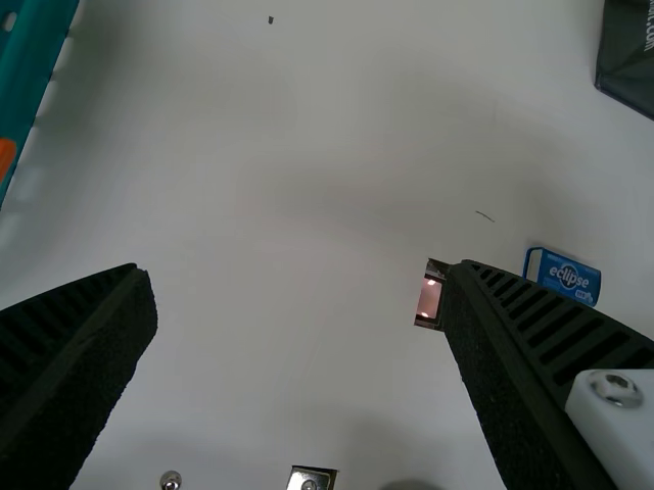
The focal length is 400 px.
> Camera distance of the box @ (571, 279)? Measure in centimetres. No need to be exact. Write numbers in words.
Thirty-eight centimetres
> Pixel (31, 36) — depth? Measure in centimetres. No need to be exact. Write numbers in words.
Twenty-one centimetres
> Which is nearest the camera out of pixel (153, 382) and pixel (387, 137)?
Pixel (153, 382)
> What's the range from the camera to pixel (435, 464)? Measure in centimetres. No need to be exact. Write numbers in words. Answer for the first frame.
Thirty-four centimetres
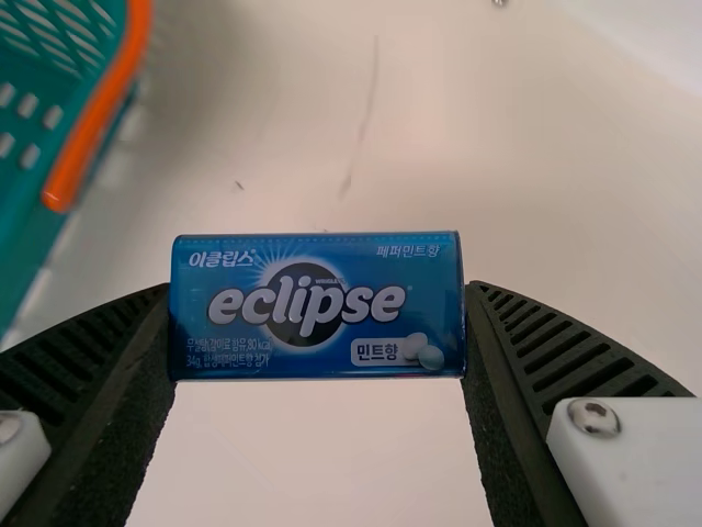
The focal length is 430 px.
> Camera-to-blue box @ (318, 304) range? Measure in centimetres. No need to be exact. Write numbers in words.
Ten centimetres
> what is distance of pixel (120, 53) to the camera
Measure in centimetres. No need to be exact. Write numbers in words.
Eighteen centimetres
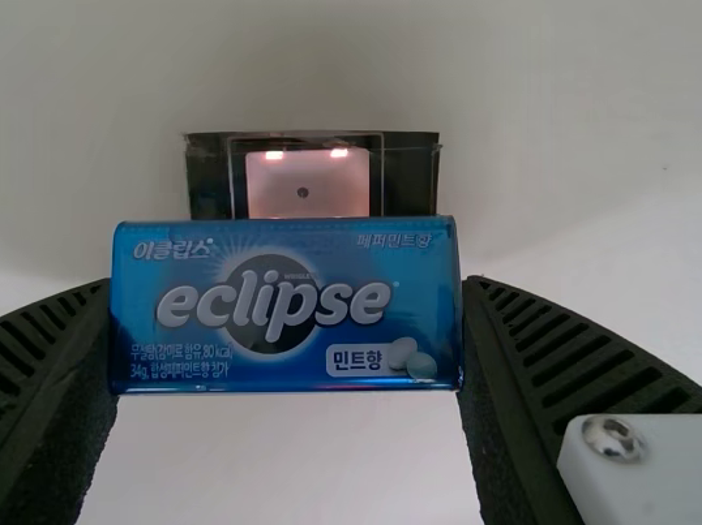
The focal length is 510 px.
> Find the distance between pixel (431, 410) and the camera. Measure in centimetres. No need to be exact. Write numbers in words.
Sixteen centimetres
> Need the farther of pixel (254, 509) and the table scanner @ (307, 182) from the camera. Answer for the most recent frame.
Pixel (254, 509)
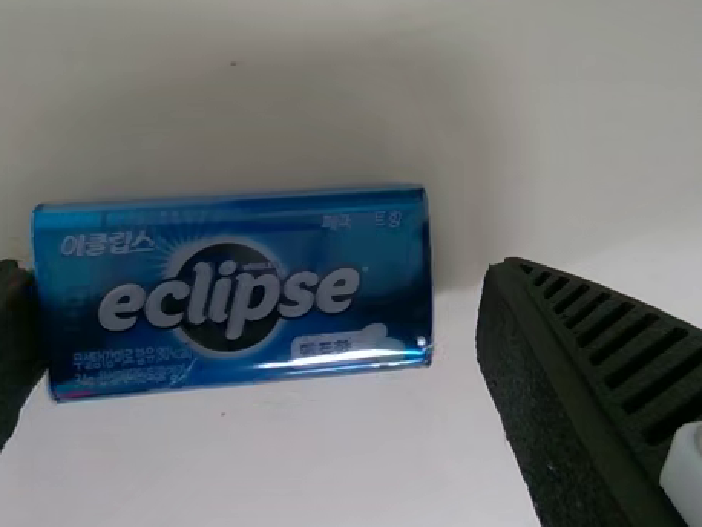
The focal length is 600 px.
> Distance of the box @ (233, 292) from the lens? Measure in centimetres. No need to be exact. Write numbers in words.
Eleven centimetres
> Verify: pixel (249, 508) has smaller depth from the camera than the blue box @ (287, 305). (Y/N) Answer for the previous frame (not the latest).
N
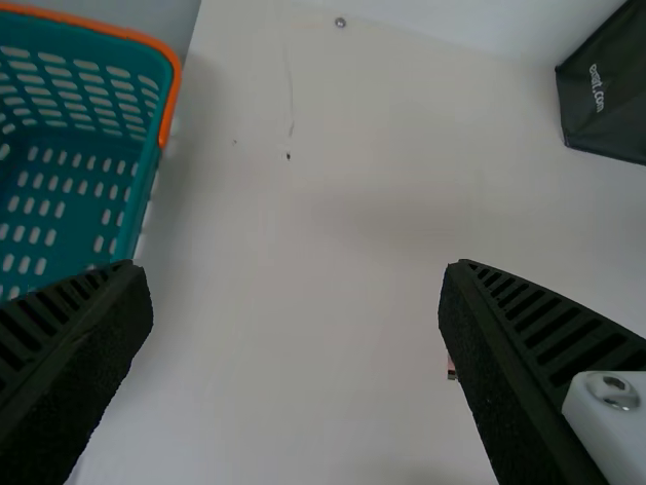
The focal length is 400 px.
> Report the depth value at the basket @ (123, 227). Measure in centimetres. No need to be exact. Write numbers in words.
Thirty-one centimetres
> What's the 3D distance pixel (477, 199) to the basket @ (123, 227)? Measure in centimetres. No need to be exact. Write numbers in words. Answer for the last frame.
Thirty-seven centimetres
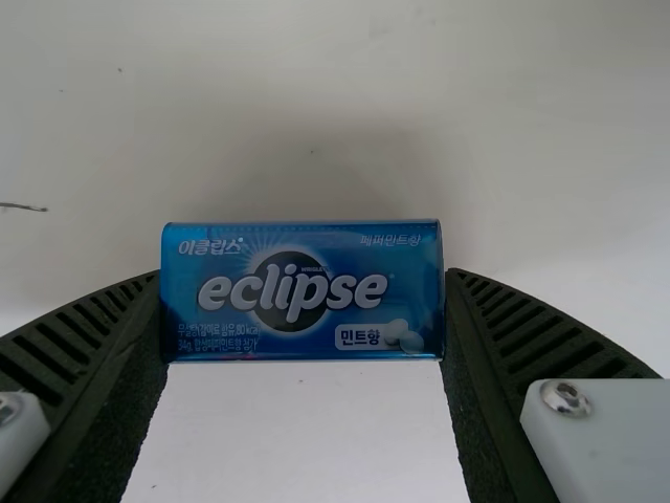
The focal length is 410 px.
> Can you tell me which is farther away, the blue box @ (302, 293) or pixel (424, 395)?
Pixel (424, 395)
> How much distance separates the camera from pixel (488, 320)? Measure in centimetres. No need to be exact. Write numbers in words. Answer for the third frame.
Ten centimetres
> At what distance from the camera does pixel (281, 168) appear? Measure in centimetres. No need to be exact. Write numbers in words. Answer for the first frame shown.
Thirty-one centimetres
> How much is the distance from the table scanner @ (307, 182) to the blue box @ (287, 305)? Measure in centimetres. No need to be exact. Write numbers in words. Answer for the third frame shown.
Four centimetres
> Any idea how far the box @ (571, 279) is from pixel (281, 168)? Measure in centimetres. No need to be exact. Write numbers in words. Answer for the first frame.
Twenty-nine centimetres
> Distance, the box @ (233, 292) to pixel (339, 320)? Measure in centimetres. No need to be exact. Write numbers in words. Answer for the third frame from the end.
Two centimetres
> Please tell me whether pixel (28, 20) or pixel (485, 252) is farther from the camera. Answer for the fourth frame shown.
Pixel (485, 252)
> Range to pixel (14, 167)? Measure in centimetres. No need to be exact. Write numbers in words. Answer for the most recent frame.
Twelve centimetres
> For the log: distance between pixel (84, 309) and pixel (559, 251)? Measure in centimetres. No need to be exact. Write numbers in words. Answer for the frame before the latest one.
Fifty centimetres
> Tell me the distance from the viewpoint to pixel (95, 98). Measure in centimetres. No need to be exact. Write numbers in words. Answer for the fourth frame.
Eleven centimetres
